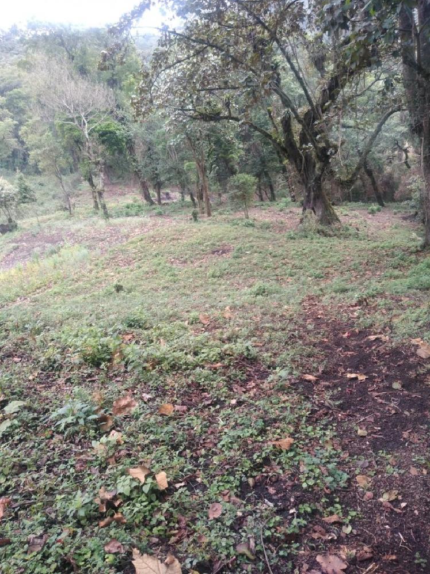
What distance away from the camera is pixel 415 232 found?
43.9 ft

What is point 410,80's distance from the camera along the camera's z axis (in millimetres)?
7443

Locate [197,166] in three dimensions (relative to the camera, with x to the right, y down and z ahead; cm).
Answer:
(-95, -666, 2027)

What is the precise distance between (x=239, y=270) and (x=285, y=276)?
1.28 meters

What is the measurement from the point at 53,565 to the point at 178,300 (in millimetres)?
5566

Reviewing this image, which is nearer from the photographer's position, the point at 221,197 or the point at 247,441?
the point at 247,441

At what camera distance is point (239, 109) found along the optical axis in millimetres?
12435

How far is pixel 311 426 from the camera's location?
10.5 feet

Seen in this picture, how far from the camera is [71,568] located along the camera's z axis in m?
2.08

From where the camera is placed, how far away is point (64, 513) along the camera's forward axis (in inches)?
94.9

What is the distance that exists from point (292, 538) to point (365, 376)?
215cm

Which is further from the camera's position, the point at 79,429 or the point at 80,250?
the point at 80,250

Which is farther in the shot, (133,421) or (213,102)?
(213,102)

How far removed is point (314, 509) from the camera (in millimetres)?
2406

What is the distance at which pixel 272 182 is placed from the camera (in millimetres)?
25984

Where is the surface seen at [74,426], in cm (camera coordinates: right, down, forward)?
(-127, 126, 332)

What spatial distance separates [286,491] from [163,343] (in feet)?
8.93

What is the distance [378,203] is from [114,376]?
22969 millimetres

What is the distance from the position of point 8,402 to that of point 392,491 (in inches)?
143

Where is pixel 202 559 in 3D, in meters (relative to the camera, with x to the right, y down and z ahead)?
(-0.07, 1.55, 2.09)

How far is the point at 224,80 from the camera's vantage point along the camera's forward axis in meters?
9.70

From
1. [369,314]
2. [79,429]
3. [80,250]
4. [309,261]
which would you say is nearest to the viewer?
[79,429]

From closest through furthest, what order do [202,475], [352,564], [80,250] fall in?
[352,564], [202,475], [80,250]
